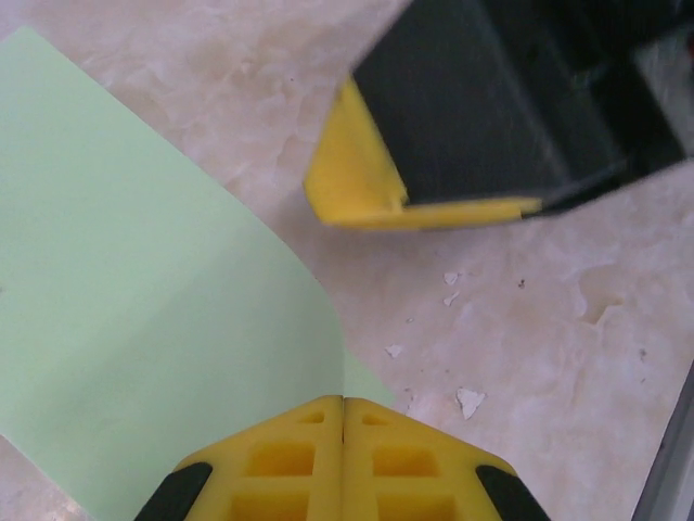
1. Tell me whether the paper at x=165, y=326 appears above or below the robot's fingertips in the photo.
above
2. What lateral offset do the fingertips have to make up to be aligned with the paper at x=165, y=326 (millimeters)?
66 left
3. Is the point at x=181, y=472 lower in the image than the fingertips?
yes
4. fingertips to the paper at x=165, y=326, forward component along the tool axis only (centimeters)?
6
